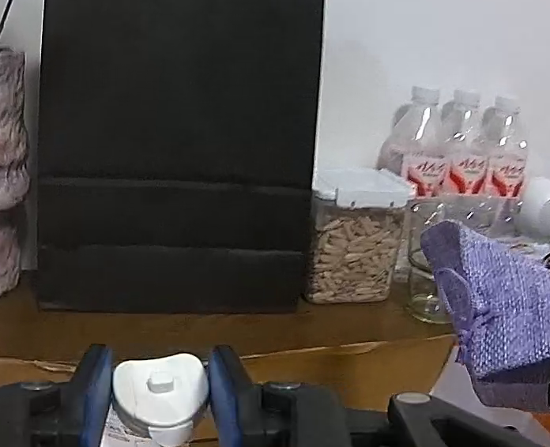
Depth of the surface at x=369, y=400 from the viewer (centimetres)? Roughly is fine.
41cm
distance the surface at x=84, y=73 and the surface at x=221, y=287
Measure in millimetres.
244mm
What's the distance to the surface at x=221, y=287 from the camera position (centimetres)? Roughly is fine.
58cm
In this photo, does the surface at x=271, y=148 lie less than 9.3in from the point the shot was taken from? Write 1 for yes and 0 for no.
0
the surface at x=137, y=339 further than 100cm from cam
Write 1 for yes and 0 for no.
0
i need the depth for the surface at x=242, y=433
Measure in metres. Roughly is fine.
0.10m
